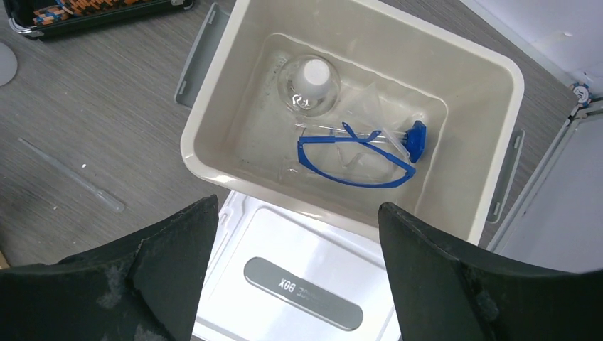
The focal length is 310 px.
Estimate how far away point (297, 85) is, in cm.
35.0
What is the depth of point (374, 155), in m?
0.416
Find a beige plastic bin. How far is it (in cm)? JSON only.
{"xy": [451, 84], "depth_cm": 36.3}
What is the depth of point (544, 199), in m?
0.467
